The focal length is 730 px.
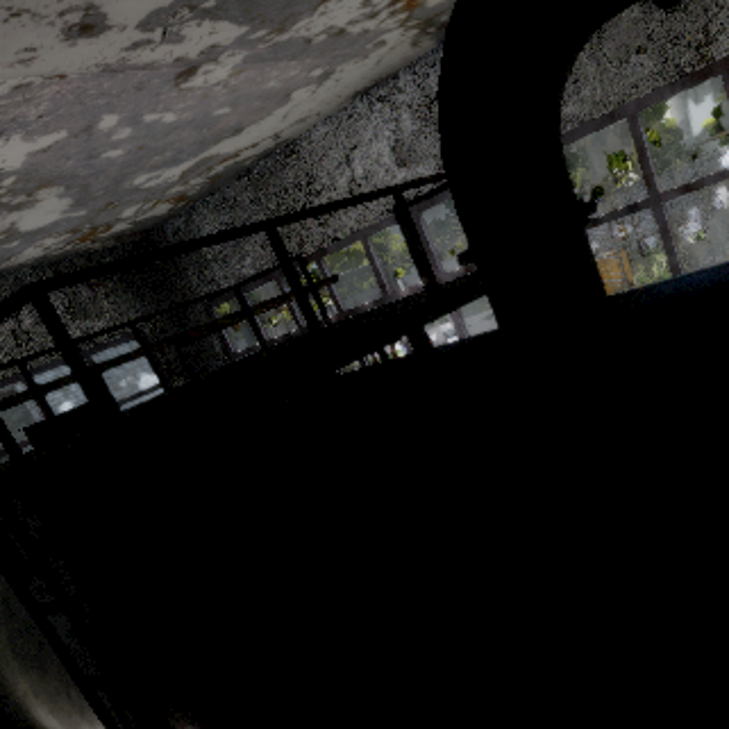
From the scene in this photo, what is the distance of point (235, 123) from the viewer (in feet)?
38.0

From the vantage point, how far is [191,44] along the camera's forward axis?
8.15 metres

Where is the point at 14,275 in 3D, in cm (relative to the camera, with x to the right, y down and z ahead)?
(-657, -149, 1627)

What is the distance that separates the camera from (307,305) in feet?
13.9

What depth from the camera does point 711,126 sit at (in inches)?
1589

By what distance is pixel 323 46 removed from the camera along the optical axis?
31.6 ft

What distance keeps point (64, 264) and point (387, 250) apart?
45.3 m

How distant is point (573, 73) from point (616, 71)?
62cm

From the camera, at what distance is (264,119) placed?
11.9m

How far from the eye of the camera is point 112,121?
9.56m

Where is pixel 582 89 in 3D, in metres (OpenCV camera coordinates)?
(3.03, -3.59, 10.10)

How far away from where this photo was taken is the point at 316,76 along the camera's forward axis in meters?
10.7

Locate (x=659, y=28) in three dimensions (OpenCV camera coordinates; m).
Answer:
(3.72, -4.04, 9.19)

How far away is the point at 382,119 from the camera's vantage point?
12523 millimetres

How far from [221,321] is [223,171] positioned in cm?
384
